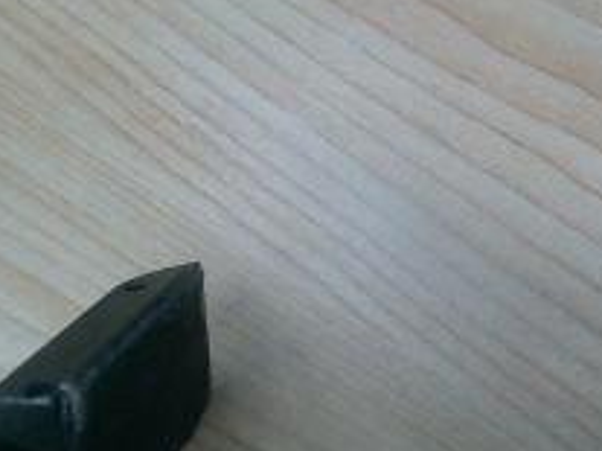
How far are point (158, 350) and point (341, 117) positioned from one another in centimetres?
6.8

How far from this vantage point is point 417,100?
0.13 meters

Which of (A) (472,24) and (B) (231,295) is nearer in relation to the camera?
(B) (231,295)

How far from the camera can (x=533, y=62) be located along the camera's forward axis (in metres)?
0.13

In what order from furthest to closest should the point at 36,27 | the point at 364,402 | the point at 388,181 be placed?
the point at 36,27, the point at 388,181, the point at 364,402

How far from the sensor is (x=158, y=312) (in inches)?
3.05

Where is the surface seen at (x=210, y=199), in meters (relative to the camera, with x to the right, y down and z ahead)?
(-0.016, -0.005, 0.124)

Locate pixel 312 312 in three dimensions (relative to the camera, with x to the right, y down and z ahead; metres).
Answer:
(0.002, 0.015, 0.108)

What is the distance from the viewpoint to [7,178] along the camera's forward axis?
0.435 feet

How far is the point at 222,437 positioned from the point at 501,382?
45mm

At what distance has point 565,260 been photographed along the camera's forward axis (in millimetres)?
106

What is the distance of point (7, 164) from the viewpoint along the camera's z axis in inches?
5.29

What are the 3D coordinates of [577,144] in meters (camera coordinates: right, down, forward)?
(0.054, -0.016, 0.118)

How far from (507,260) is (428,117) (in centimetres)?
3.5

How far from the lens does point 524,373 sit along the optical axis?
0.10 m

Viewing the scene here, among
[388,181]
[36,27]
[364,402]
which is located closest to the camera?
[364,402]

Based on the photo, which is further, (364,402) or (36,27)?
(36,27)

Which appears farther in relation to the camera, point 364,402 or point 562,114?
point 562,114

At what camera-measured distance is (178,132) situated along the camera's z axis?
0.13 meters

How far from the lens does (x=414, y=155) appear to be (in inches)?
4.79

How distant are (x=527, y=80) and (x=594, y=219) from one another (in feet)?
0.12
